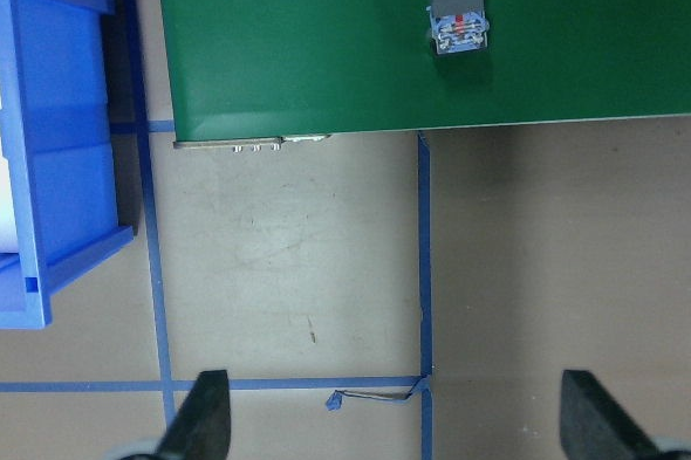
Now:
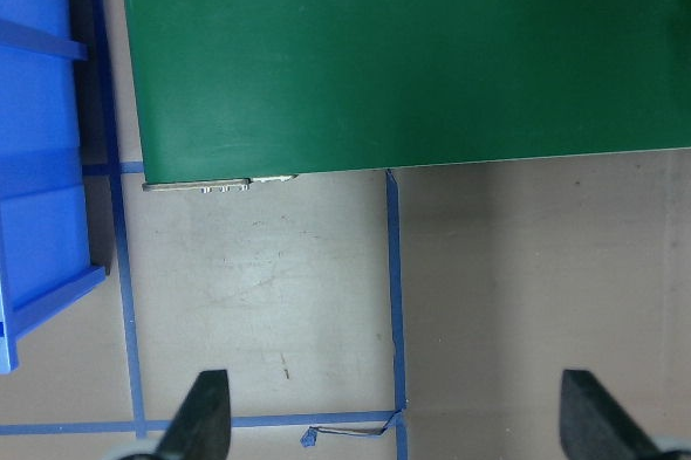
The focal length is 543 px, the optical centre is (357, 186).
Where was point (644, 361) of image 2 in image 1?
[676, 332]
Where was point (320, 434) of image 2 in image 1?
[345, 398]
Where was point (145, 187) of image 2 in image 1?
[176, 145]
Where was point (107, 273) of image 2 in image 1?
[134, 233]
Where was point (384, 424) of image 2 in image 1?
[410, 389]
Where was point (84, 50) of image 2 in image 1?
[112, 4]
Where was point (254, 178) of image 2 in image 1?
[287, 137]
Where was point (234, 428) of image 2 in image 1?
[260, 390]
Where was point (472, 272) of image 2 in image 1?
[503, 238]
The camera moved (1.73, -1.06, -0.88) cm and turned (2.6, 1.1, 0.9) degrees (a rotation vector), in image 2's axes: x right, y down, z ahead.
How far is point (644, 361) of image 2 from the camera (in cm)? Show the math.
Same point in image 1: (676, 332)
Lens distortion: small
Corrected for the turn = (676, 332) rotated by (-2.6, -1.1, -0.9) degrees = (669, 352)
Disparity in x = 669 − 644 = 25 px
Pixels from centre = 669 − 357 = 312 px
Depth = (focal length × move right − pixels from centre × move ahead) ÷ disparity = (543 × 1.73 − 312 × (-0.88)) ÷ 25 = (939.39 − (-274.56)) ÷ 25 = 1213.95 ÷ 25 = 48.6 cm
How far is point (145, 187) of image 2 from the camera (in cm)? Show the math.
Same point in image 1: (176, 145)
Lens distortion: small
Corrected for the turn = (176, 145) rotated by (-2.6, -1.1, -0.9) degrees = (164, 172)
Disparity in x = 164 − 145 = 19 px
Pixels from centre = 164 − 357 = -193 px
Depth = (focal length × move right − pixels from centre × move ahead) ÷ disparity = (543 × 1.73 − (-193) × (-0.88)) ÷ 19 = (939.39 − 169.84) ÷ 19 = 769.55 ÷ 19 = 40.5 cm
